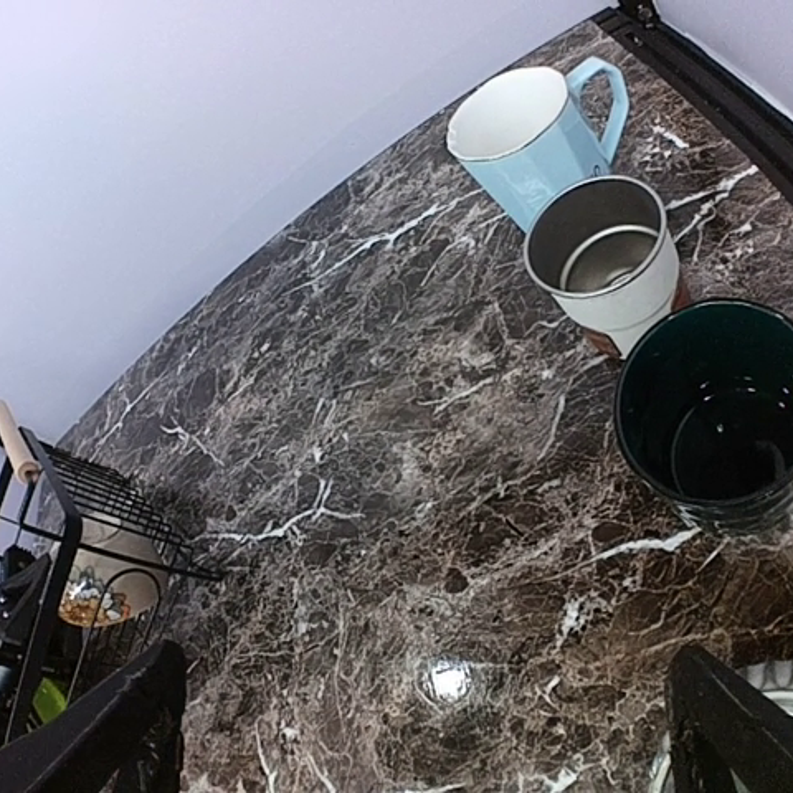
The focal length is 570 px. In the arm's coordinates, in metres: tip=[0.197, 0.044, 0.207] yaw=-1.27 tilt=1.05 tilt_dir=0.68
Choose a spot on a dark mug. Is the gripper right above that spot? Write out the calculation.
Dark mug: pixel (729, 400)
Going straight down, the gripper lands at: (657, 662)
Error right in the image ≈ 0.059 m
Error up in the image ≈ 0.123 m
Image right, in the arm's axes = (cos(yaw), sin(yaw)) = (cos(-1.27), sin(-1.27)) = (0.296, -0.955)
Image up, in the arm's axes = (-sin(yaw), cos(yaw)) = (0.955, 0.296)
Move = error right × image right + error up × image up = 0.059 × (0.296, -0.955) + 0.123 × (0.955, 0.296) = (0.135, -0.020) m
Target = tip + move = (0.197, 0.044) + (0.135, -0.020) = (0.332, 0.024) m
Distance to move = √(0.135² + (-0.020)²) = 0.136 m
Lined up (within 0.02 m)? 0.136 ≥ 0.02, so no
